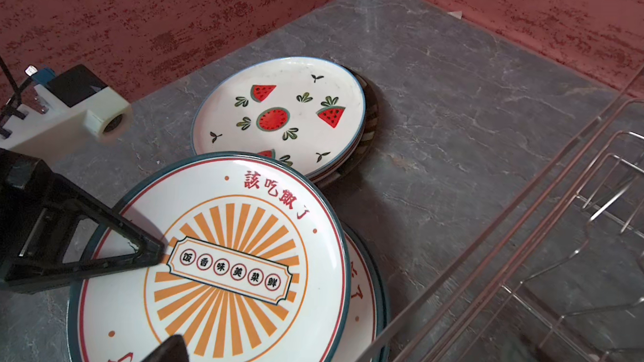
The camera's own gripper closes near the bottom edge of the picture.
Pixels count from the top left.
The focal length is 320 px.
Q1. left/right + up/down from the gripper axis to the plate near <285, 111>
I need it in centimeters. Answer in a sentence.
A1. The in-plane displacement from the gripper axis to the plate near <285, 111> amounts to 6.1 cm left and 2.9 cm down.

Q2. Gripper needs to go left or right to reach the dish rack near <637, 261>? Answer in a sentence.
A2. Relative to my fingers, the dish rack near <637, 261> is on my right.

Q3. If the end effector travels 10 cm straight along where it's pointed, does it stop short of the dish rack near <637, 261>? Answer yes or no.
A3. yes

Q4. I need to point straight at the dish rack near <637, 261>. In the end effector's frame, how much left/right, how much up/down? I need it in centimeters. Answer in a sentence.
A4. The sideways and vertical offset from the gripper's axis to the dish rack near <637, 261> is 25.1 cm right and 9.5 cm down.

